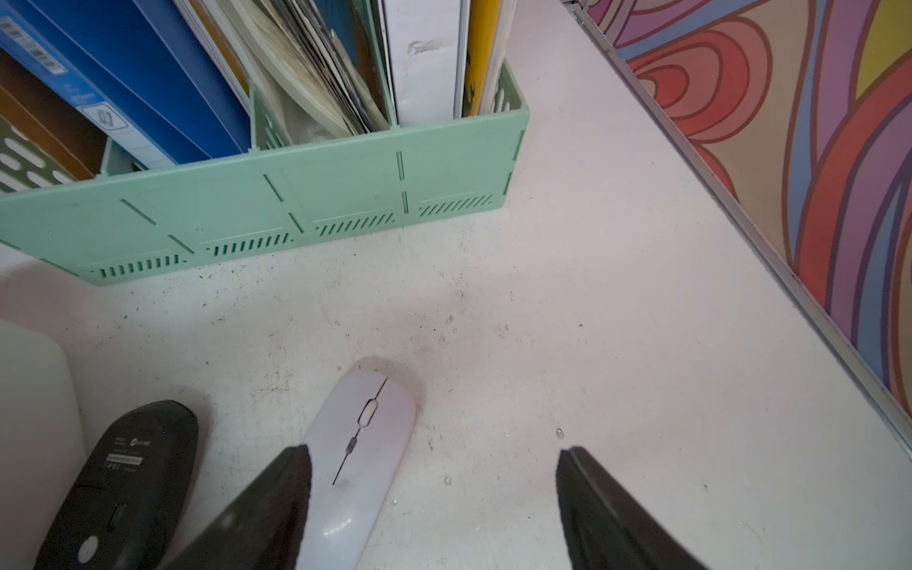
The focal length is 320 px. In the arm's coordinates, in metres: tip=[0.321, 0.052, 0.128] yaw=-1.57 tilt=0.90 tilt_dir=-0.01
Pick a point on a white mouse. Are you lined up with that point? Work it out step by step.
White mouse: at (362, 426)
Where the gripper would land, going straight down: (439, 454)
Error right in the image ≈ -0.046 m
Error up in the image ≈ 0.014 m
Image right, in the arm's axes = (cos(yaw), sin(yaw)) = (cos(-1.57), sin(-1.57)) = (0.001, -1.000)
Image up, in the arm's axes = (-sin(yaw), cos(yaw)) = (1.000, 0.001)
Move = error right × image right + error up × image up = -0.046 × (0.001, -1.000) + 0.014 × (1.000, 0.001) = (0.014, 0.046) m
Goal = tip + move = (0.321, 0.052) + (0.014, 0.046) = (0.335, 0.098) m
Length of the move = √(0.014² + 0.046²) = 0.048 m
Lined up (within 0.02 m)? 0.048 ≥ 0.02, so no
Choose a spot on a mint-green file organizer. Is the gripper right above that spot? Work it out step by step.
Mint-green file organizer: at (115, 228)
Where the gripper would land, going straight down: (439, 454)
Error right in the image ≈ -0.206 m
Error up in the image ≈ 0.119 m
Image right, in the arm's axes = (cos(yaw), sin(yaw)) = (cos(-1.57), sin(-1.57)) = (0.001, -1.000)
Image up, in the arm's axes = (-sin(yaw), cos(yaw)) = (1.000, 0.001)
Move = error right × image right + error up × image up = -0.206 × (0.001, -1.000) + 0.119 × (1.000, 0.001) = (0.119, 0.206) m
Goal = tip + move = (0.321, 0.052) + (0.119, 0.206) = (0.440, 0.258) m
Length of the move = √(0.119² + 0.206²) = 0.238 m
Lined up (within 0.02 m)? 0.238 ≥ 0.02, so no
